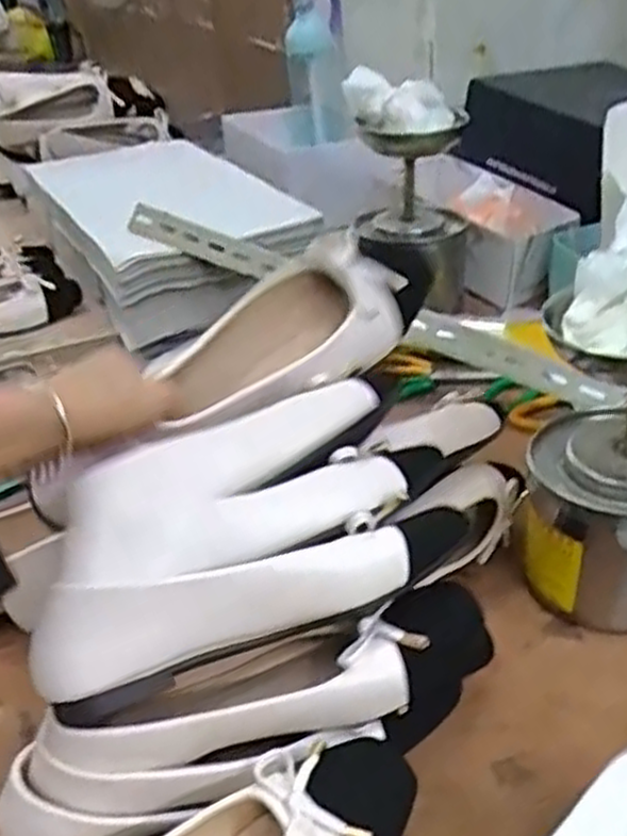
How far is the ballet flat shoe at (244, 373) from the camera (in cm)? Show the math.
Edges: (42, 520), (418, 252)
True size across the view ≈ 28.5 cm
Size in the image = √((418 - 42)² + (520 - 252)²) = 462 px
Focal length ≈ 830 px
Distance = focal length · true size / size in the image = 830 · 28.5 / 462 = 51.2 cm
